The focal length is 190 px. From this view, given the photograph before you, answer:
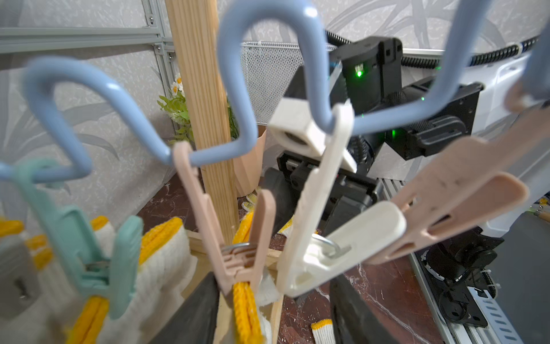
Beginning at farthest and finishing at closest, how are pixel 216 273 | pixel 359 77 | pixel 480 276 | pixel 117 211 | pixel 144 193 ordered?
pixel 144 193, pixel 117 211, pixel 480 276, pixel 359 77, pixel 216 273

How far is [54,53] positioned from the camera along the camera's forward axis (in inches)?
13.69

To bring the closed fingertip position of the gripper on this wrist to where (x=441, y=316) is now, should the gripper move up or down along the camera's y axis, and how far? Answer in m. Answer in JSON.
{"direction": "down", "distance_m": 0.204}

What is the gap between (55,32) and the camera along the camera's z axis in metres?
0.32

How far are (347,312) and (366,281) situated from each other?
411mm

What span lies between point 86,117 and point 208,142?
0.37 meters

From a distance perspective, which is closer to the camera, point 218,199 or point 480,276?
point 218,199

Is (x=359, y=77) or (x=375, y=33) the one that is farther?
(x=375, y=33)

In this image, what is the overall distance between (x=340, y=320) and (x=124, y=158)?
2.033ft

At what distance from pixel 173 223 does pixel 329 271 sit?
0.09 meters

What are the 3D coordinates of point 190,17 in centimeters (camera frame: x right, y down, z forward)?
(-8.0, -13.8, 18.4)

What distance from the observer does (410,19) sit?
0.46 meters

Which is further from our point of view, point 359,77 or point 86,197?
point 86,197

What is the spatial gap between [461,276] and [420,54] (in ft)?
1.56

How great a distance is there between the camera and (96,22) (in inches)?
16.19

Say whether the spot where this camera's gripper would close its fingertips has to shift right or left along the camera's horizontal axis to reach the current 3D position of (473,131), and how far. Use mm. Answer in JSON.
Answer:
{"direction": "right", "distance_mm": 222}

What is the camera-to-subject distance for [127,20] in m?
0.47

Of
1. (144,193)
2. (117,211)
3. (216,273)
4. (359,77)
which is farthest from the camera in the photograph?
(144,193)

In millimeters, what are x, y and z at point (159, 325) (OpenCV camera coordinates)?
(-66, 83, 111)

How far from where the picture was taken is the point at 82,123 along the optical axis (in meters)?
0.41

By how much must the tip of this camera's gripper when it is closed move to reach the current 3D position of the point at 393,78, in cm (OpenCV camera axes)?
(12.0, -13.8, 9.9)

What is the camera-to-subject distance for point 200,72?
209 millimetres

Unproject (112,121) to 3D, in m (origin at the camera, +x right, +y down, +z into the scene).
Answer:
(-0.398, -0.114, 0.474)

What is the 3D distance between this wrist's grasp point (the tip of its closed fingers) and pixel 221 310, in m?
0.14

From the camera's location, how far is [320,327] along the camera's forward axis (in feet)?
1.09

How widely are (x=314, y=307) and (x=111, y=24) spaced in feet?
2.36

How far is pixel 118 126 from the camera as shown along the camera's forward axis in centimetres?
49.2
